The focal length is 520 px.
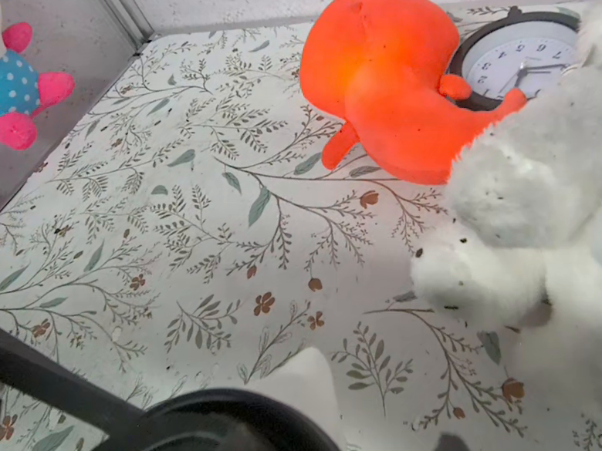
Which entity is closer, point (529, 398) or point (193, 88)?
point (529, 398)

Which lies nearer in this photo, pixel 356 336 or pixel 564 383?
pixel 564 383

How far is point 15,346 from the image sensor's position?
0.193 meters

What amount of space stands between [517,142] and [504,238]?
3.5 cm

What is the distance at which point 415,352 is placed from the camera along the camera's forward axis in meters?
0.310

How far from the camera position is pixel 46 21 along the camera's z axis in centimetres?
70.8

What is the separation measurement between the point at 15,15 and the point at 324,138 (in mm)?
481

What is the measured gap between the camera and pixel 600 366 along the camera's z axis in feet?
0.675

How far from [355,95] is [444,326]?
15.7cm

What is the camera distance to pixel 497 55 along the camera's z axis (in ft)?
1.261

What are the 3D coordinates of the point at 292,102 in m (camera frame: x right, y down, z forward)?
(-0.007, -0.117, 0.512)

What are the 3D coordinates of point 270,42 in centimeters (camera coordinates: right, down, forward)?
(-3.4, -20.3, 60.0)

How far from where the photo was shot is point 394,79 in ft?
1.123

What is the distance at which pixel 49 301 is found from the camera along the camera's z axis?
482 mm

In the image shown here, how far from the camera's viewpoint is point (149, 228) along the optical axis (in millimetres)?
486

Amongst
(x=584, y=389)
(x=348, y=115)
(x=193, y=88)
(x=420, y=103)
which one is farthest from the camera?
(x=193, y=88)

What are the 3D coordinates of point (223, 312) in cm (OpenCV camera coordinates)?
(-5.4, 5.7, 39.2)

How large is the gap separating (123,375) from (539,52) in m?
0.381

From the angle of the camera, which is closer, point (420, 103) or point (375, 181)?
point (420, 103)

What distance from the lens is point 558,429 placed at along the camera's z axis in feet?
0.834

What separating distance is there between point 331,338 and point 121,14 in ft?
2.107

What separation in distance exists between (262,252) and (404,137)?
146mm

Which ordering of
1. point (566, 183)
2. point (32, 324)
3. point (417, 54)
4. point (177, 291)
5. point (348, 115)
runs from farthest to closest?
point (32, 324) → point (177, 291) → point (348, 115) → point (417, 54) → point (566, 183)
